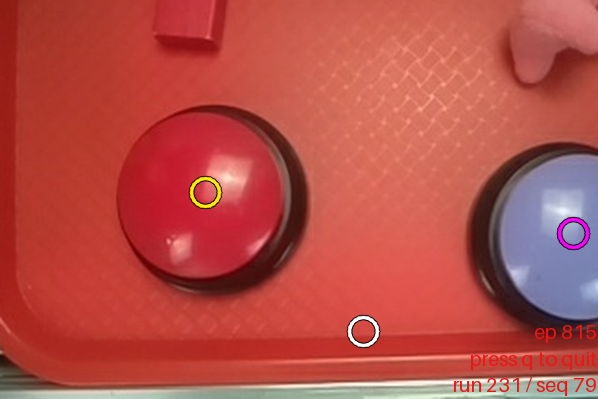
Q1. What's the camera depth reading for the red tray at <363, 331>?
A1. In camera coordinates, the red tray at <363, 331> has a depth of 28.6 cm.

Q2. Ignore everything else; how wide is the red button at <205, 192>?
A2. The span of the red button at <205, 192> from edge to edge is 8.0 cm.

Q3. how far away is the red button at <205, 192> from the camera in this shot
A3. From the viewpoint of this photo, the red button at <205, 192> is 25.7 cm away.

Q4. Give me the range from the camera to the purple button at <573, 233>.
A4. Looking through the camera, the purple button at <573, 233> is about 25.5 cm away.

